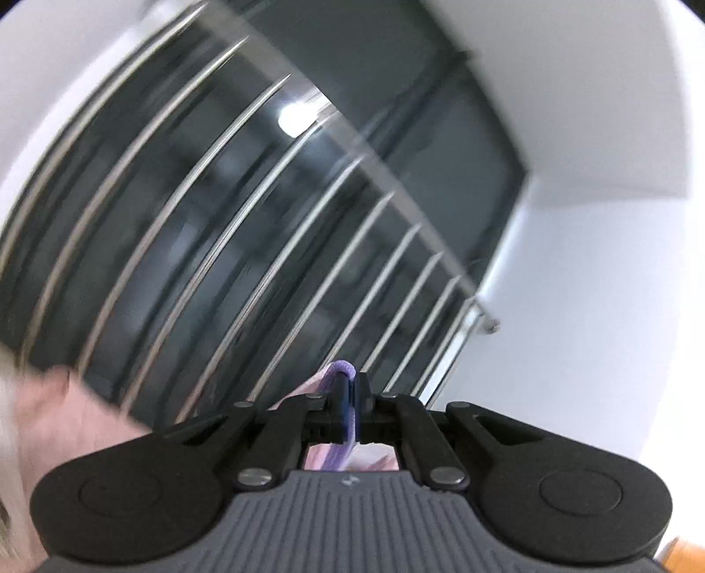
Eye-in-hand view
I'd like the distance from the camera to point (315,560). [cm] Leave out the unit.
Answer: 3.8
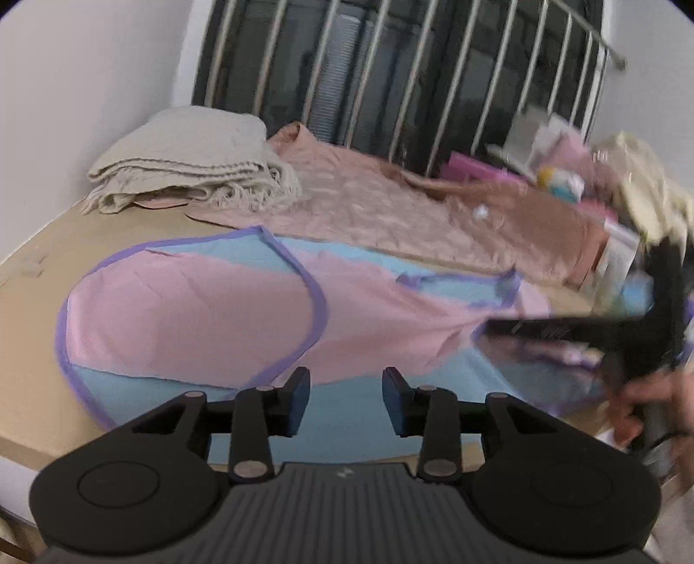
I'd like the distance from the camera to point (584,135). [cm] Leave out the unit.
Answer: 91.1
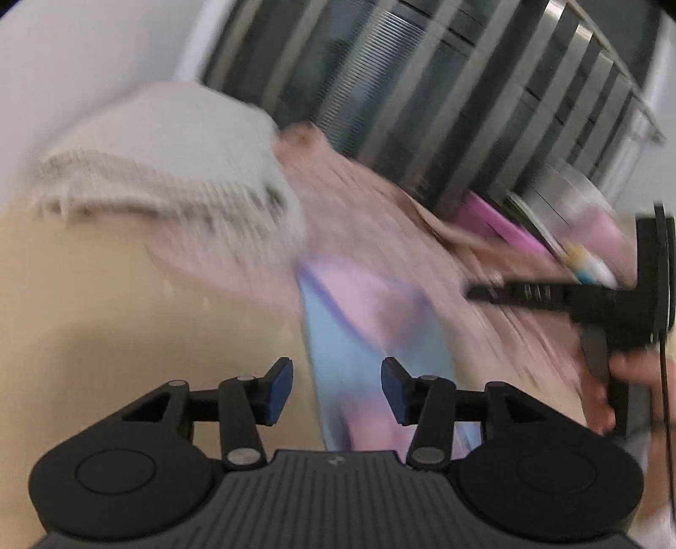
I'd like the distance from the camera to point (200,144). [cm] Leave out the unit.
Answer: 30.2
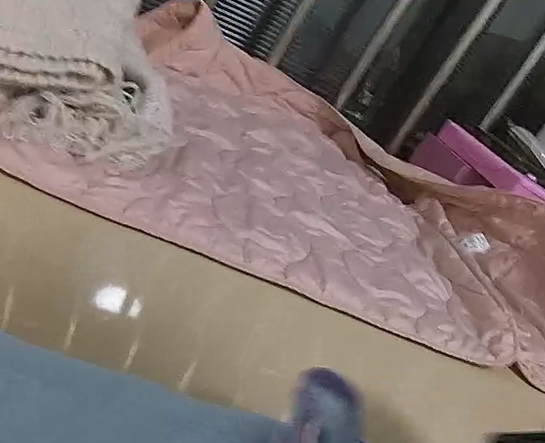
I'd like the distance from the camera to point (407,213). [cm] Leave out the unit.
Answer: 69.4
